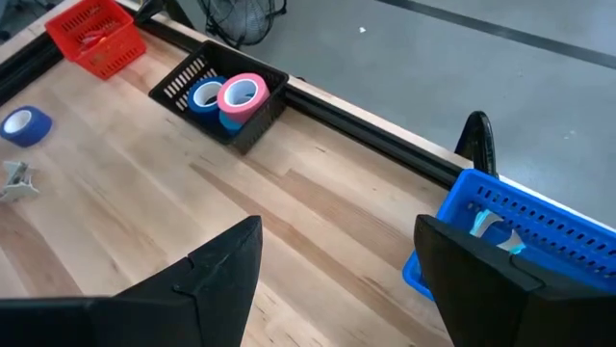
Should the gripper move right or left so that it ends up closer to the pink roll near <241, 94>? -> left
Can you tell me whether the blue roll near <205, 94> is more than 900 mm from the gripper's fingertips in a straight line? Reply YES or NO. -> NO
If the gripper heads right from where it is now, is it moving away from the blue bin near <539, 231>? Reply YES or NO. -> NO
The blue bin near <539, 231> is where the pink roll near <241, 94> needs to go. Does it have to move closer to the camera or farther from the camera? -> closer
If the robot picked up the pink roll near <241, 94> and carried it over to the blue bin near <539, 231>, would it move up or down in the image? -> down
